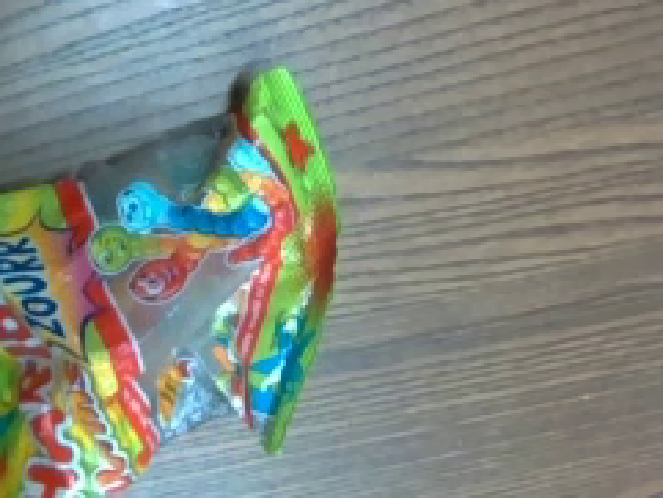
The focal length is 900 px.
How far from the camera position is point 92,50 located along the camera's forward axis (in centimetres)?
31.0

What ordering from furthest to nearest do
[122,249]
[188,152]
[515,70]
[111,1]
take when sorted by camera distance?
[515,70] → [188,152] → [111,1] → [122,249]

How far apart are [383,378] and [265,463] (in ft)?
0.193

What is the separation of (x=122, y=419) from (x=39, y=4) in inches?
5.76

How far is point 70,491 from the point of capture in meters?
0.297

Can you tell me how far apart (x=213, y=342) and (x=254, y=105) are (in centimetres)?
8.4

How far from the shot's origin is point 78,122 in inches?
12.37

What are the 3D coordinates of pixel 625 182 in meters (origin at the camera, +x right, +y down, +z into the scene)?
(0.121, -0.029, 0.395)

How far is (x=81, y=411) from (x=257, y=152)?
10.4 centimetres

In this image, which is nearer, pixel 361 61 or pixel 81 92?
pixel 81 92

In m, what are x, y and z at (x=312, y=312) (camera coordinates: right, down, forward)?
(-0.008, 0.023, 0.334)

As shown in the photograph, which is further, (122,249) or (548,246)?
(548,246)

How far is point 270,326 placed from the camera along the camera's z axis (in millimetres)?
326

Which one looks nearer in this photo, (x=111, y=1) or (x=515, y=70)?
(x=111, y=1)

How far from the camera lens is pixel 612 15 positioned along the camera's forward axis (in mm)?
375

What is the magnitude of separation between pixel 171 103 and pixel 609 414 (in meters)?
0.236

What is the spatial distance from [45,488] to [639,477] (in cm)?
26.6

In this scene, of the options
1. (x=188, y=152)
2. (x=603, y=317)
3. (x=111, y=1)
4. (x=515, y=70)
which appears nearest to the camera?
(x=111, y=1)

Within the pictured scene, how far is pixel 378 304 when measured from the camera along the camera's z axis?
36.9cm

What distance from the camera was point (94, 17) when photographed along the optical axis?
0.308 metres

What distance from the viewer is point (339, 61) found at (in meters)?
0.342

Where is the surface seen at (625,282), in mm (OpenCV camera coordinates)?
(123, 13, 405)

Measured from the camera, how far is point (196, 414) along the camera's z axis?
332mm
